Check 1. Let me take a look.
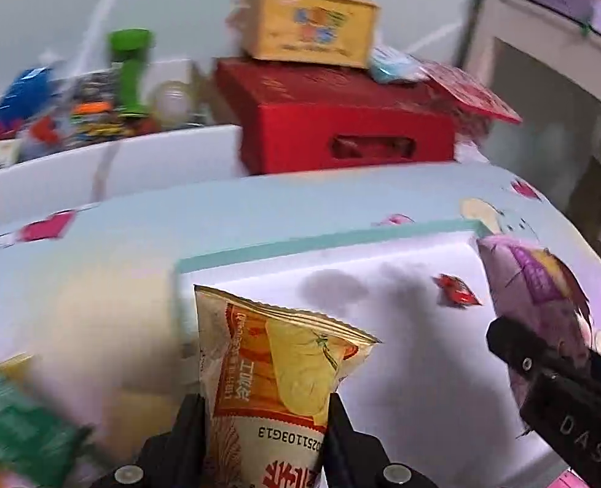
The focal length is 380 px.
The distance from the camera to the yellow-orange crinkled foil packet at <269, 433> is 88 mm.
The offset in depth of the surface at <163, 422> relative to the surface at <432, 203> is -233 mm.
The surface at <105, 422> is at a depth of 182 mm.
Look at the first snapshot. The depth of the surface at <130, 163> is 358 mm.
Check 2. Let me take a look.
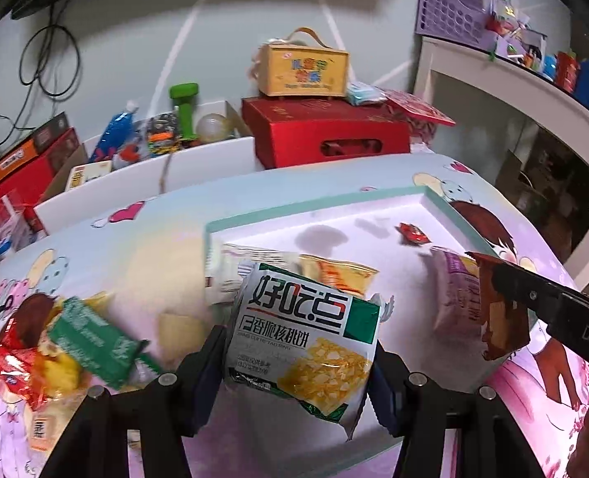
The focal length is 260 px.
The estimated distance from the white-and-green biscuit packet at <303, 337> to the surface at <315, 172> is 320 mm.
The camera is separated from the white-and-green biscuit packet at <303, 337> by 93 mm.
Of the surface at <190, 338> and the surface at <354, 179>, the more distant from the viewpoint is the surface at <354, 179>.
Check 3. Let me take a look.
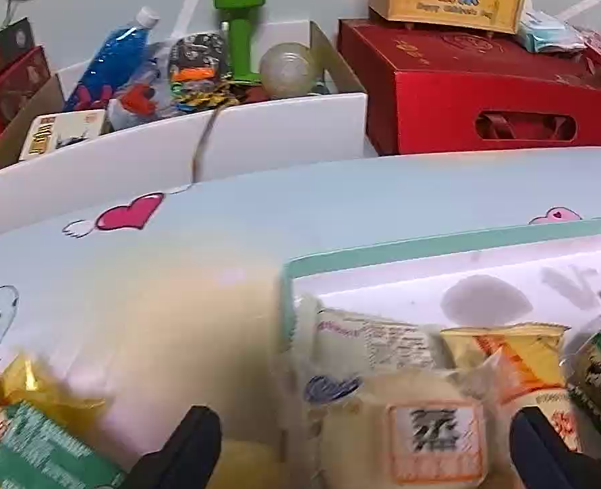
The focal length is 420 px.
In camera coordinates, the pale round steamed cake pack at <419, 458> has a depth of 103 mm.
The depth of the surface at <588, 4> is 550 mm.
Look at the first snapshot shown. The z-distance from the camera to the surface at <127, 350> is 222 mm.
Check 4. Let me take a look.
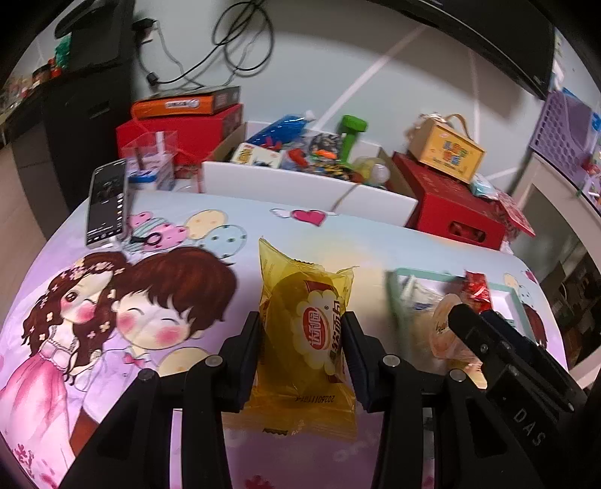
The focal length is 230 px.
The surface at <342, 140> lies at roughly 570 mm from the camera.
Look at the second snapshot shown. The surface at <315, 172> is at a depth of 380 mm.
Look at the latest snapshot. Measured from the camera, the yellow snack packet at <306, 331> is 94 mm away.
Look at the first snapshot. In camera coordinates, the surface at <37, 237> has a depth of 280 mm.
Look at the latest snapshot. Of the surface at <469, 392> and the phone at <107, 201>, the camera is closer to the surface at <469, 392>.
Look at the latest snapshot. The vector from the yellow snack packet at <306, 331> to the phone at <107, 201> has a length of 373 mm.
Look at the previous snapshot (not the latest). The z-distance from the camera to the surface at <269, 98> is 451 mm.
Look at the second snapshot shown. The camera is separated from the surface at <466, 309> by 171 mm.
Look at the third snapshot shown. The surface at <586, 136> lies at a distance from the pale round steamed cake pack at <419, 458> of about 502 mm.
